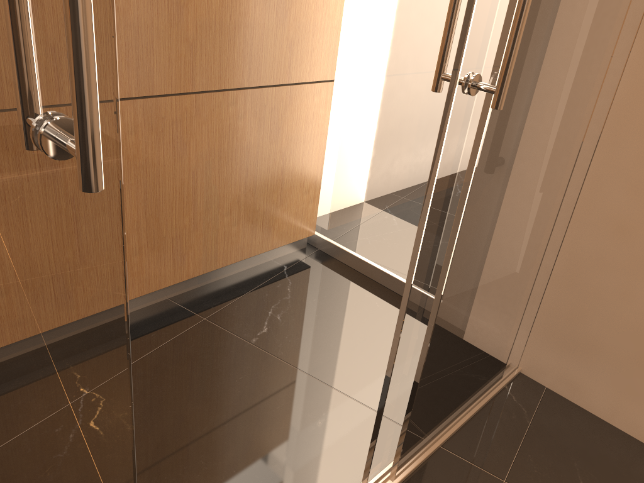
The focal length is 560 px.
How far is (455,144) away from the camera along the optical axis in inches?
48.7

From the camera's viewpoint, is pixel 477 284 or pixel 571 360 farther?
pixel 571 360

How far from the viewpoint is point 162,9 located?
1904 mm

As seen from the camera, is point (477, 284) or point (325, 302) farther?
point (325, 302)

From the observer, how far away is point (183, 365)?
2.14 meters

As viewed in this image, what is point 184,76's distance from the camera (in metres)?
2.07

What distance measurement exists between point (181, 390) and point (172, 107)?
3.42 feet

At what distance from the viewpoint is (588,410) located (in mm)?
2187

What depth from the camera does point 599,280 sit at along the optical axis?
2029 millimetres

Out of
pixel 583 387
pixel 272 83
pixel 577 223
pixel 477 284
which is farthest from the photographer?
pixel 272 83

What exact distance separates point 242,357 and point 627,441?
1486 mm

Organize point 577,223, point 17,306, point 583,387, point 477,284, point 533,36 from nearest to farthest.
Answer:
point 17,306 < point 533,36 < point 477,284 < point 577,223 < point 583,387

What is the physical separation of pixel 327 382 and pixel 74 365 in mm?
1518

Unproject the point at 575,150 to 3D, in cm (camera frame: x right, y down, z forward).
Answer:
(80, -29, 176)

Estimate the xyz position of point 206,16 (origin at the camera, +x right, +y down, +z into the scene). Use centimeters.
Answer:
(-42, -82, 203)

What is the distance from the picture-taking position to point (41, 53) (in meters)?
0.55

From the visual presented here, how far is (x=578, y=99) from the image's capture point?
5.24 ft

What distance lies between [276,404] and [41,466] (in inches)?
51.8

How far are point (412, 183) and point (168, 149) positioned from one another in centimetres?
110

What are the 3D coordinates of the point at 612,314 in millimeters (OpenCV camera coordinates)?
(1056, 264, 2025)

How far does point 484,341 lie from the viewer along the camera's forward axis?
187cm

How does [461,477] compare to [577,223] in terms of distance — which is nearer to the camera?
[461,477]

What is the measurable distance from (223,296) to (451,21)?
1751mm
